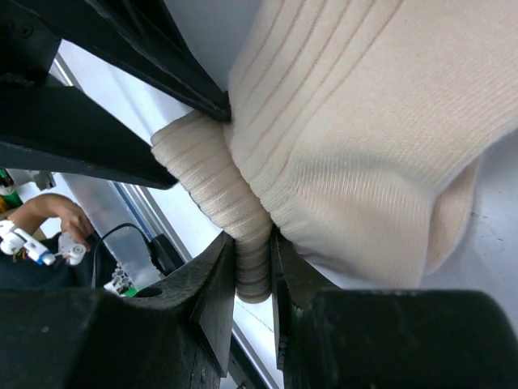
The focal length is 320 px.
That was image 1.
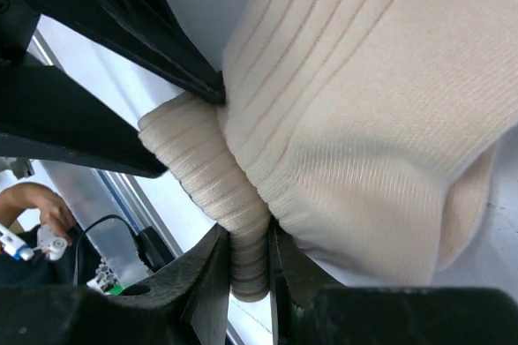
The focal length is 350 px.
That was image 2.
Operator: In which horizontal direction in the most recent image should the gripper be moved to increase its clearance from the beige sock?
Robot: left
